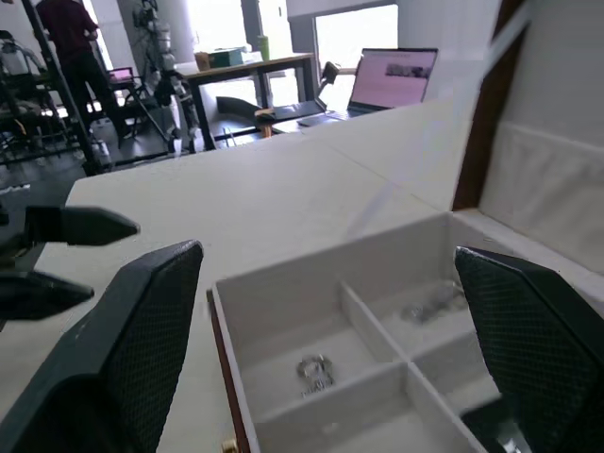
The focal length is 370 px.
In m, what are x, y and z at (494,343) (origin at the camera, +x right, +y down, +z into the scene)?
(0.044, 0.027, 0.084)

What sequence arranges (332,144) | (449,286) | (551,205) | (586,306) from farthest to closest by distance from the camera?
(332,144)
(449,286)
(551,205)
(586,306)

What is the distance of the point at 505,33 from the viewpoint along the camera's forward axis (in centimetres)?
21.6

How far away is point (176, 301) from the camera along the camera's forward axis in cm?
8.1

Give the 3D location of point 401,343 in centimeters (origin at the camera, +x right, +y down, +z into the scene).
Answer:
(6.0, 7.1, 22.0)

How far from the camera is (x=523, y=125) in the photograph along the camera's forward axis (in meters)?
0.224

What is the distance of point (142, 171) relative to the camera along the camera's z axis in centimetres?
61.1

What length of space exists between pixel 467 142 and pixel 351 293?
0.420 feet

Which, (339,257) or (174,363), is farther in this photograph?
(339,257)

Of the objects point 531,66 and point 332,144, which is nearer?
point 531,66

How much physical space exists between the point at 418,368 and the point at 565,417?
13.1cm

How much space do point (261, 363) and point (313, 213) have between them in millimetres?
205

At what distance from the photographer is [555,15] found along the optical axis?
0.653 ft

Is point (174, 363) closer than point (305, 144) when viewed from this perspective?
Yes

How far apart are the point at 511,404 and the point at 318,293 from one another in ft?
0.537

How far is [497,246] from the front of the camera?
0.218 meters

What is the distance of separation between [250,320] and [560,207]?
192mm

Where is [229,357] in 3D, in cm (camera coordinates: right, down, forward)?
(-3.1, 5.9, 16.3)

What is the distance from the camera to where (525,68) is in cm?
21.9

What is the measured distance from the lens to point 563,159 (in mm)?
202

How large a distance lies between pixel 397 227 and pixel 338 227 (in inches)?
5.00

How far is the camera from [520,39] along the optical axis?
21.8 cm

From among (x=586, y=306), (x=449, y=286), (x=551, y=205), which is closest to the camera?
(x=586, y=306)
